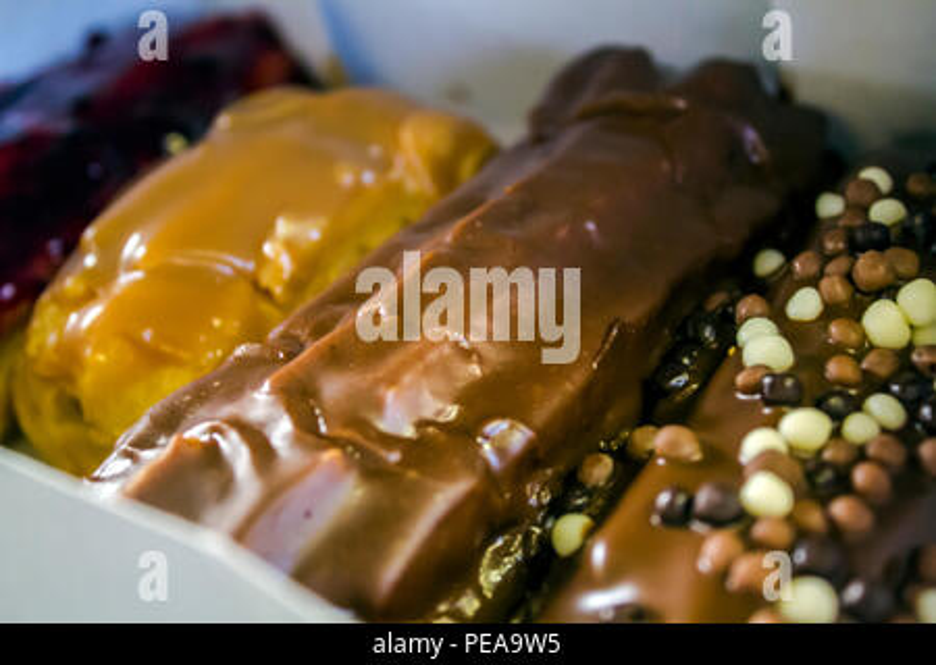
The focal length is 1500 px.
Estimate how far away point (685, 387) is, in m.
0.214
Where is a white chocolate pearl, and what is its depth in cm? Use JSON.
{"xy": [810, 601], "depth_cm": 17.3}
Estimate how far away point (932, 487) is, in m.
0.183
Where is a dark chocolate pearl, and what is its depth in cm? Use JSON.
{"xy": [820, 560], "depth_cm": 17.6}
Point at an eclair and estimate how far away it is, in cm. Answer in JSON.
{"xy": [473, 397], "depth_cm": 19.7}
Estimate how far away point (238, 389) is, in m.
0.202
